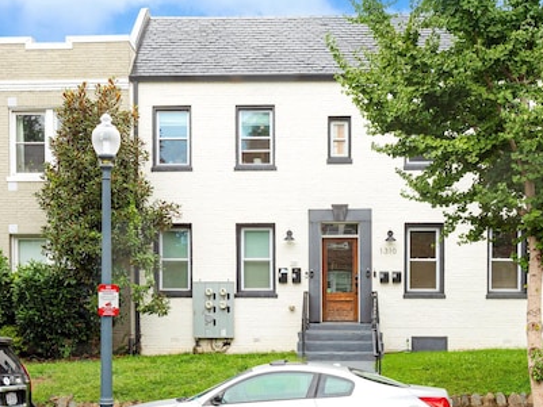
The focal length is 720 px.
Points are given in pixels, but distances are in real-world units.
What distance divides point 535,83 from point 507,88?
0.45 m

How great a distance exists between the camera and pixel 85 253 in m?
15.6

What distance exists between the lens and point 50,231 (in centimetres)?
1567

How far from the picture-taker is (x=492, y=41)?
9.69m

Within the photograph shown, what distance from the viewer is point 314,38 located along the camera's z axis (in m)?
18.1

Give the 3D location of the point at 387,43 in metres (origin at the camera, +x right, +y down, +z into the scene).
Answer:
(1.57, -2.15, 9.73)

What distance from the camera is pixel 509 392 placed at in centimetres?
1201

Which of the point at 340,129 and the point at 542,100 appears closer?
the point at 542,100

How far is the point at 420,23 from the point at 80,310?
1002 centimetres

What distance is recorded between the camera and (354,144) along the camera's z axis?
16.7 metres

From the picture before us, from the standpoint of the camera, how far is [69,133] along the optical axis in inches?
622

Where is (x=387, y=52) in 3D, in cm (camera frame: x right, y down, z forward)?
(158, -205, 976)

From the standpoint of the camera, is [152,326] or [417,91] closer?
[417,91]

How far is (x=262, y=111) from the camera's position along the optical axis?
17195mm

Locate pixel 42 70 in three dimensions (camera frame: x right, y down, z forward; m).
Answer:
(-5.40, -3.13, 17.80)

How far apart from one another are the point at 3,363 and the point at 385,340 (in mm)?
9415

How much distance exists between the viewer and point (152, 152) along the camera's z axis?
1730 centimetres

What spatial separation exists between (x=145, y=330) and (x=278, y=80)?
659 cm

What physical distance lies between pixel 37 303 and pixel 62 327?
0.75 m

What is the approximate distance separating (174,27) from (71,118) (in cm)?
442

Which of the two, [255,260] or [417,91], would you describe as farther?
[255,260]
